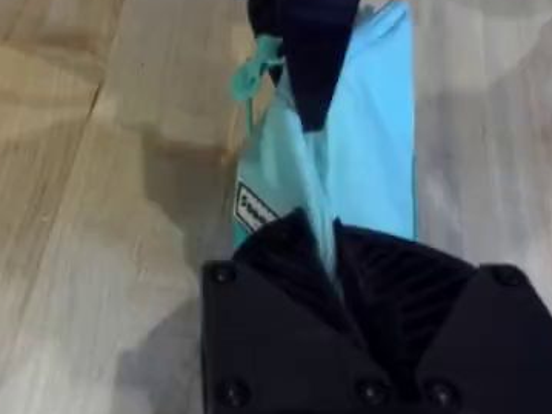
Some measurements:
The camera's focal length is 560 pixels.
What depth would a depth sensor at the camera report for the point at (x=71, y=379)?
26.2 centimetres

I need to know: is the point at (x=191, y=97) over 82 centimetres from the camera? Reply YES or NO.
NO

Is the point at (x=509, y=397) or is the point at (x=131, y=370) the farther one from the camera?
The point at (x=131, y=370)

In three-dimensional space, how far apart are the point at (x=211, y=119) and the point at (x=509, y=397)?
27.4 centimetres

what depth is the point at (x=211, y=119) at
36.3 centimetres

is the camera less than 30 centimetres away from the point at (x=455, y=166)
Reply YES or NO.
NO

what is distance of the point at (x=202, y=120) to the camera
36.0 centimetres

